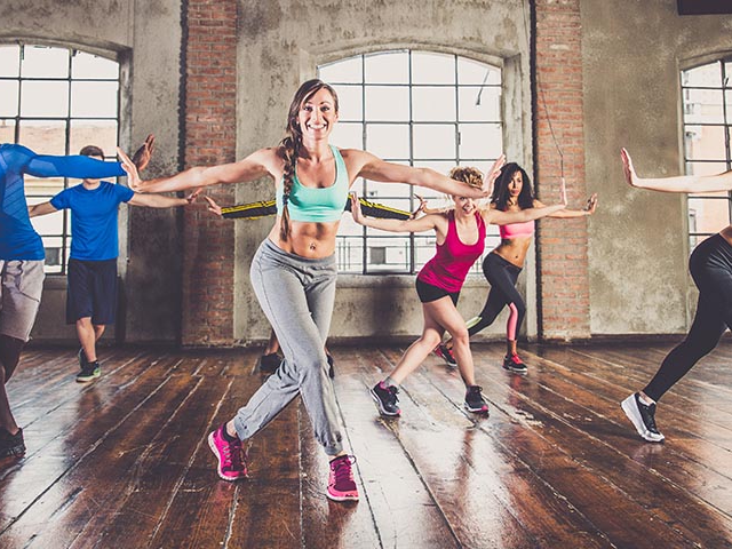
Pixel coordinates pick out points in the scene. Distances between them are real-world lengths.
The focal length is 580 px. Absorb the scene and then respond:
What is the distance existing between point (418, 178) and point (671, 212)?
5.23 meters

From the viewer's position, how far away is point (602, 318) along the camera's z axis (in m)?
6.38

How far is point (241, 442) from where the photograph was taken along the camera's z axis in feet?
7.10

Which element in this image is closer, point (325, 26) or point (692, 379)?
point (692, 379)

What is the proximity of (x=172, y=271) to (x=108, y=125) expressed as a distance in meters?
1.86

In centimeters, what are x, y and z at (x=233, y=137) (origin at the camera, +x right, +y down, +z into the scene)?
(-137, -142, 606)

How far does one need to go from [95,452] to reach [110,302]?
2.31 metres

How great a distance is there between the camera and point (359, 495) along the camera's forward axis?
1.95 meters

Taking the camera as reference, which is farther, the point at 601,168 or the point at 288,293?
the point at 601,168

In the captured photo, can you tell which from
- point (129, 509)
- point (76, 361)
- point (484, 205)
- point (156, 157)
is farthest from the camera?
point (156, 157)

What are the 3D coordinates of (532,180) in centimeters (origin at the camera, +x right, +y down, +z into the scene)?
(183, -104, 638)

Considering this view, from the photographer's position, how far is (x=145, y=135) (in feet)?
20.3

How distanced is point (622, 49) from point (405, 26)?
248 cm

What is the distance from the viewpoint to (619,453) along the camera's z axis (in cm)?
240

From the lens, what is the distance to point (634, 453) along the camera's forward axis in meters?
2.40

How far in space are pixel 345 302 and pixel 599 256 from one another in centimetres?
284

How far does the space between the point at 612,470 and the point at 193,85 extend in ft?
17.8

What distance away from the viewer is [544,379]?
4.18m

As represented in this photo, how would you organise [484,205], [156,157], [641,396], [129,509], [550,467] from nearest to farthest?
[129,509]
[550,467]
[641,396]
[484,205]
[156,157]

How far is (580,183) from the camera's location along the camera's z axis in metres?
6.36

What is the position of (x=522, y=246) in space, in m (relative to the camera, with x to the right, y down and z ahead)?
(1.32, -0.24, 4.92)

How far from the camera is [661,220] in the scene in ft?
21.2

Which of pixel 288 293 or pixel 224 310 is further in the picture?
pixel 224 310
